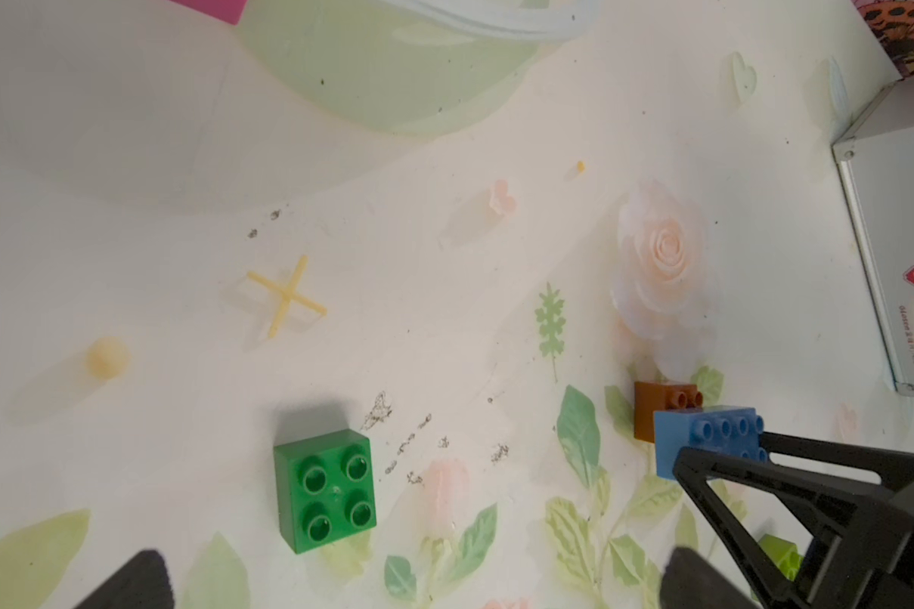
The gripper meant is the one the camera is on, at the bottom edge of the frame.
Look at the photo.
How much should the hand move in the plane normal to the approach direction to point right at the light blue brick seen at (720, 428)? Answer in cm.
right: 15.4 centimeters, then down: 8.8 centimeters
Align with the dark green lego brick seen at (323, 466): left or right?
left
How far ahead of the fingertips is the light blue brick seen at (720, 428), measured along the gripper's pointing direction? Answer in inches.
~5.6 inches
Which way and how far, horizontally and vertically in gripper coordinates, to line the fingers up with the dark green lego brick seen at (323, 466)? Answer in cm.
left: 3.4 centimeters, then down: 4.3 centimeters
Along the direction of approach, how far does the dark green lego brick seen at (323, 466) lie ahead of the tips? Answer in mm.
~72 millimeters
